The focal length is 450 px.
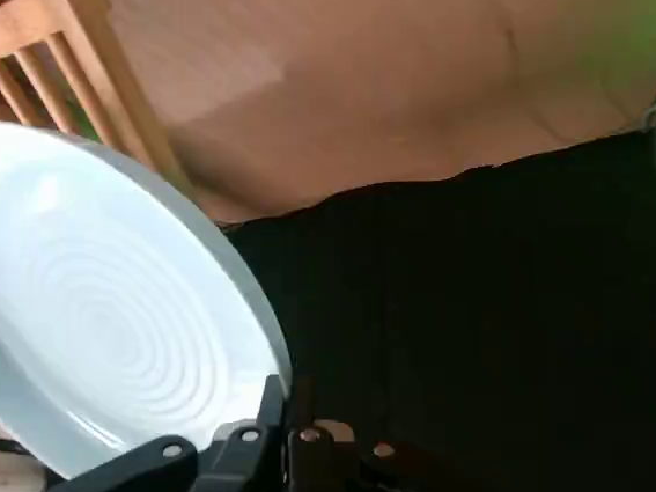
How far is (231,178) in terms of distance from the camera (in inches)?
27.19

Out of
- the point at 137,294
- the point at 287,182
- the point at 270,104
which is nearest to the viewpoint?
the point at 137,294

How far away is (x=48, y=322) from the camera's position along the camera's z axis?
19.3cm

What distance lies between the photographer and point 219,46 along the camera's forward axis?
1.355 ft

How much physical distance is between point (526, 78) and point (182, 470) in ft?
1.64

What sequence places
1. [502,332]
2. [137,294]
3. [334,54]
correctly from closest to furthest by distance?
[137,294] < [334,54] < [502,332]

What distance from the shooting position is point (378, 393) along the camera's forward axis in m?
0.68

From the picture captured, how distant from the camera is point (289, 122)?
0.54 metres

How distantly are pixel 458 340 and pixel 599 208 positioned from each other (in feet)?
0.84

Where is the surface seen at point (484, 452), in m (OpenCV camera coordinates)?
(0.206, 0.272, 0.596)

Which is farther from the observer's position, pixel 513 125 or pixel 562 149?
pixel 562 149

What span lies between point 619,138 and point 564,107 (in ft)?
0.43

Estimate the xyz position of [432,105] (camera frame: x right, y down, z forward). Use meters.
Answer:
(0.120, -0.162, 0.516)

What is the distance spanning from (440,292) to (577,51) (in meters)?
0.36

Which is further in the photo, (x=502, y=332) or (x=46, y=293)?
(x=502, y=332)

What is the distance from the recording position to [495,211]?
655 mm

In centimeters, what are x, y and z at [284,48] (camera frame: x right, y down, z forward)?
(-4.2, -18.7, 41.8)

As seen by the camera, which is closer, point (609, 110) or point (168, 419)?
point (168, 419)

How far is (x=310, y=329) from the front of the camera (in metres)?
0.75

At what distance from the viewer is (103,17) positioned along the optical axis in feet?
0.62

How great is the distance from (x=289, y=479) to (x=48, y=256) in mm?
139

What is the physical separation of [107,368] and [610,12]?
0.47 metres

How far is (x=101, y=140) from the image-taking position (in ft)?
0.71
